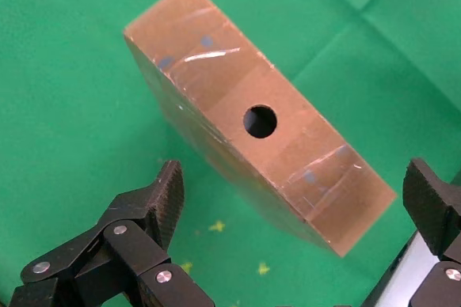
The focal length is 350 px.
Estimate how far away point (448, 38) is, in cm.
53.4
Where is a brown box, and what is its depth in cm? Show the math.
Location: (229, 100)
Endpoints: (144, 13), (359, 237)
Size in the image = sqrt((359 - 144)^2 + (237 - 13)^2) = 310 px
Real size: about 17.7 cm
Depth = focal length * real size / size in the image = 350 * 17.7 / 310 = 20.0 cm
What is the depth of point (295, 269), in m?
0.447
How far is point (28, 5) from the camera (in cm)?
41.2
